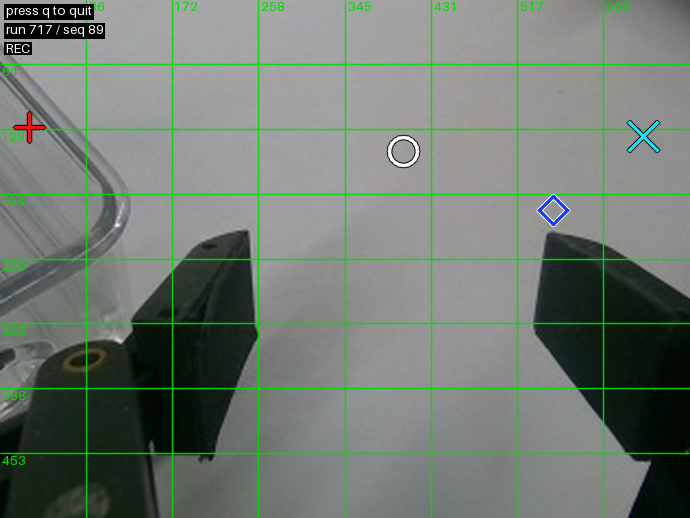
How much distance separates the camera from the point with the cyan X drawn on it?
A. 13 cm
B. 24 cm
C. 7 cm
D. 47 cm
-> B. 24 cm
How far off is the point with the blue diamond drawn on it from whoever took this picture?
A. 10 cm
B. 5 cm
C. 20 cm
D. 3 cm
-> C. 20 cm
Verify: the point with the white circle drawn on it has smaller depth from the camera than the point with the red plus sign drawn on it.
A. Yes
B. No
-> B. No
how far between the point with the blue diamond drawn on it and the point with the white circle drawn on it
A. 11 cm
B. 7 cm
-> B. 7 cm
